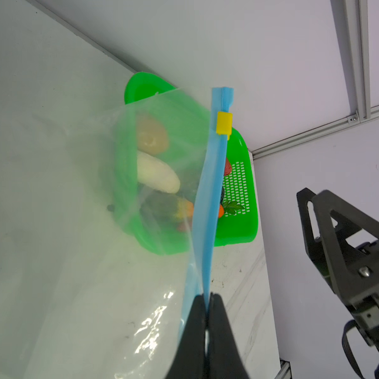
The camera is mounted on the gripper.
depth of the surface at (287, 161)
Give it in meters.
The depth is 0.803m.
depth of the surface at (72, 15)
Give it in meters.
The depth is 0.374m.
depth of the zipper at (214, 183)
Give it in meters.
The depth is 0.102m.
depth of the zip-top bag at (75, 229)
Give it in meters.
The depth is 0.312m.
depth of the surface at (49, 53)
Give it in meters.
The depth is 0.334m.
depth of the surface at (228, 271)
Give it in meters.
The depth is 0.559m.
